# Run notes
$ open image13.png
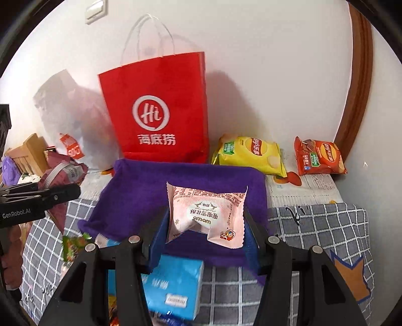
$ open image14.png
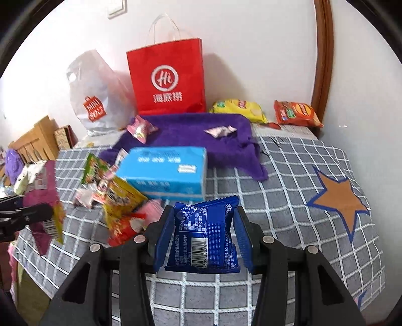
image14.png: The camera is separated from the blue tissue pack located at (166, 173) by 0.232 m.
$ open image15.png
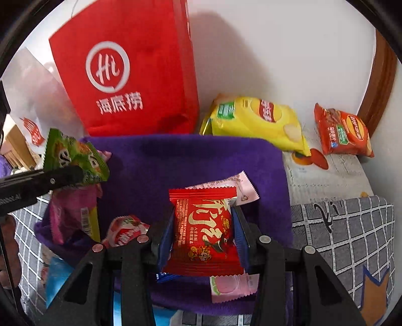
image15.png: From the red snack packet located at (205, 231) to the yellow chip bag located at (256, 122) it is 0.194 m.
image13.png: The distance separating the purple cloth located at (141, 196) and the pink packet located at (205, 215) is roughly 0.272 m.
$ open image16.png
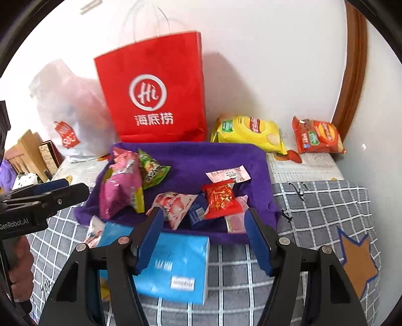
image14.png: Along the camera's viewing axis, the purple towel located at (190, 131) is 0.432 m out.
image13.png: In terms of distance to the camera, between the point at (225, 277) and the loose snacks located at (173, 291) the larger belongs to the point at (225, 277).
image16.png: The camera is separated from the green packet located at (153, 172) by 0.284 m.
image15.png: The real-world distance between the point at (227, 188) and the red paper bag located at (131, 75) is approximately 0.190 m.
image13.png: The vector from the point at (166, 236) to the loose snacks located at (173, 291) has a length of 0.121 m.
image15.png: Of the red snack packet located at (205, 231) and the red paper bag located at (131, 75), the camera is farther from the red paper bag.
